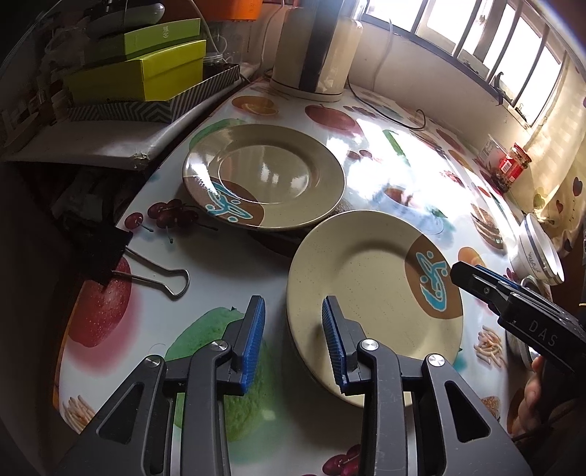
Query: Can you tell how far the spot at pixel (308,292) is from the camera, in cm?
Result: Approximately 13.2cm
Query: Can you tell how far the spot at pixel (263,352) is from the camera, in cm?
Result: Approximately 12.9cm
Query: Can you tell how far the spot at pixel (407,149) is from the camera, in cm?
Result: Approximately 31.0cm
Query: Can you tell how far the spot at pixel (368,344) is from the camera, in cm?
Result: Approximately 7.7cm
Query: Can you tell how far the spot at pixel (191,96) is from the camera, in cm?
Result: Approximately 25.0cm
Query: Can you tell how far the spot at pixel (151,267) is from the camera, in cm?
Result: Approximately 14.2cm
